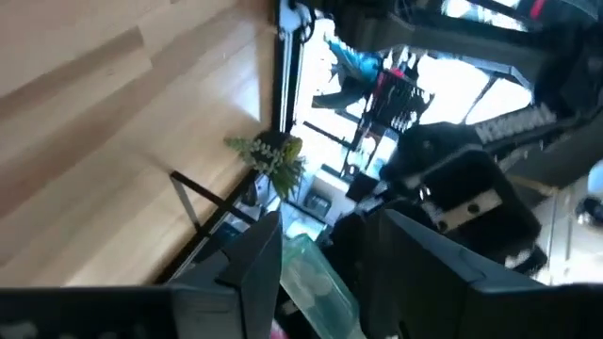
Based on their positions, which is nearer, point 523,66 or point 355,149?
point 523,66

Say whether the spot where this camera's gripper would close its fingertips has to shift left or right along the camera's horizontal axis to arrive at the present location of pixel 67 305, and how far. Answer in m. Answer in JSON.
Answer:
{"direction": "left", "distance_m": 0.038}

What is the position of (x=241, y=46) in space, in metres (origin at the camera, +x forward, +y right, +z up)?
(0.414, -0.091, 0.168)

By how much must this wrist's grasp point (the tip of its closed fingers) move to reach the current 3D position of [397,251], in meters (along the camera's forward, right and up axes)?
(-0.019, 0.016, -0.006)

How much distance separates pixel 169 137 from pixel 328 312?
1.024 ft

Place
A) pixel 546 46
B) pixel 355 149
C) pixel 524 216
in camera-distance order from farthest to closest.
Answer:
pixel 355 149 > pixel 546 46 > pixel 524 216

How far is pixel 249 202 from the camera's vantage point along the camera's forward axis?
2.153 feet

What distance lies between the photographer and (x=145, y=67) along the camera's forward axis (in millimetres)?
291

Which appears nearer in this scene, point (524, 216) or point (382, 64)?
point (524, 216)

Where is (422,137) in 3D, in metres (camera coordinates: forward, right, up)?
(0.304, 0.114, 0.032)

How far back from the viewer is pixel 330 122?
3458mm

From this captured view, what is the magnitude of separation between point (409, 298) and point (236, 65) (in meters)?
0.406

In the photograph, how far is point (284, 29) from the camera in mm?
450

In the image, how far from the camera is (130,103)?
29.7cm

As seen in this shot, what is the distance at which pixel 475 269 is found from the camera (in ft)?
0.210

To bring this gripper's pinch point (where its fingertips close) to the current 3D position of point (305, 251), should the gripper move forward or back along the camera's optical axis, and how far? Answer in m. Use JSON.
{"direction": "forward", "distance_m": 0.024}

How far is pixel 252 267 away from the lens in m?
0.065

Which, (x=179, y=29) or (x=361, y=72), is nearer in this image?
(x=179, y=29)

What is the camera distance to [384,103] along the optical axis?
236.7 centimetres

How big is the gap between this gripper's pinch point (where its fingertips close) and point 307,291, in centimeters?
4.7

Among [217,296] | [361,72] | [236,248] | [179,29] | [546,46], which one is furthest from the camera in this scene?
[361,72]

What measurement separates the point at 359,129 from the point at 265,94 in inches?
88.92

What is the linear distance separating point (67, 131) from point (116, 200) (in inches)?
4.52

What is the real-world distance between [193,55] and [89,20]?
0.397ft

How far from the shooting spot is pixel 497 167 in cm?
18.0

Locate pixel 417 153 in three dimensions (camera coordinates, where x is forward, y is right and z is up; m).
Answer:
(0.296, 0.106, 0.016)

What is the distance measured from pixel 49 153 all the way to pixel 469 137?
1.280ft
